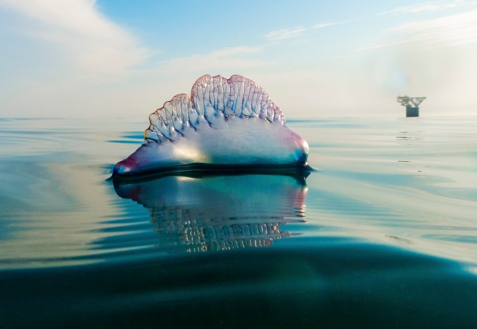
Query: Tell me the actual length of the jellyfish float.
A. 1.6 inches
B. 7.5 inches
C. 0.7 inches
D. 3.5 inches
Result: B
